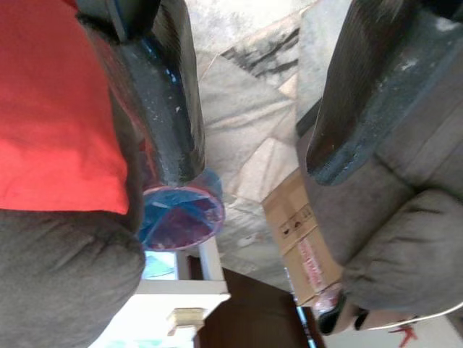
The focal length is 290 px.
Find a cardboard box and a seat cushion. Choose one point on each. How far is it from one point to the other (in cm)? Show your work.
Cardboard box: at (312, 268), depth ~ 91.0 cm
Seat cushion: at (407, 271), depth ~ 51.4 cm
Difference in the image plane ~ 13.7 cm
Depth difference = 91.0 - 51.4 = 39.6 cm
Total distance = sqrt(difference in the image plane**2 + depth difference**2) = sqrt(13.7**2 + 39.6**2) = 41.9 cm
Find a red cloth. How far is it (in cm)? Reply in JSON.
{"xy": [63, 163], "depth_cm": 26.4}
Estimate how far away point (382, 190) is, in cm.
60.4
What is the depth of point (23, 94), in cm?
24.9
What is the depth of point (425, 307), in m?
0.596
